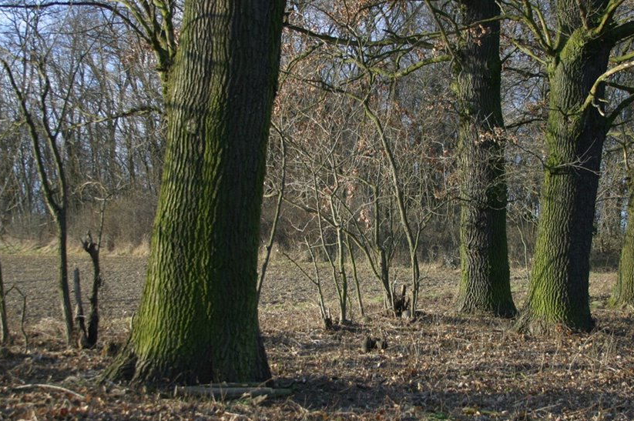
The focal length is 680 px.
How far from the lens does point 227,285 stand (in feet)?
18.3

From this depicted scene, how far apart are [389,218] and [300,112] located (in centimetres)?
249

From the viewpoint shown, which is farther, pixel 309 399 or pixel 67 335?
pixel 67 335

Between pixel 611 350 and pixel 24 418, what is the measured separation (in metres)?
6.78

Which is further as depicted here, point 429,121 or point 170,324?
point 429,121

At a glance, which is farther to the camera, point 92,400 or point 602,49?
point 602,49

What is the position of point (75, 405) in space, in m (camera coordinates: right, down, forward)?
(-1.77, 1.44, 5.01)

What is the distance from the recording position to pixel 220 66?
5.59 metres

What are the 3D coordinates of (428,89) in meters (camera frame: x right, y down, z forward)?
(2.14, -2.31, 13.07)

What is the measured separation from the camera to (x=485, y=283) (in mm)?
10725

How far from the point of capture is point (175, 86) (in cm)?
571

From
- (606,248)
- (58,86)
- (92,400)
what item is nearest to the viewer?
(92,400)

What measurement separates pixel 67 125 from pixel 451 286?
10099 millimetres

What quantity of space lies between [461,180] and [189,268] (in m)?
6.31

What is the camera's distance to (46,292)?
18.6 m

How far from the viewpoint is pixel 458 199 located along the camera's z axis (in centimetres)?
1051

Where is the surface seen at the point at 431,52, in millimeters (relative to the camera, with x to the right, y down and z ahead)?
(1974, -2708, 11770)

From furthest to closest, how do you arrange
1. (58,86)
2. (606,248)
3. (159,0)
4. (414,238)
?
(606,248)
(414,238)
(58,86)
(159,0)

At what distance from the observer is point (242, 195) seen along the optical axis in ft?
18.4

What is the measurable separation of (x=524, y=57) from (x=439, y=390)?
11.6 m

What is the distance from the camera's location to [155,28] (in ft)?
23.3

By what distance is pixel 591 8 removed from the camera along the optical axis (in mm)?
9080

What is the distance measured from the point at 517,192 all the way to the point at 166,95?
31.9 ft
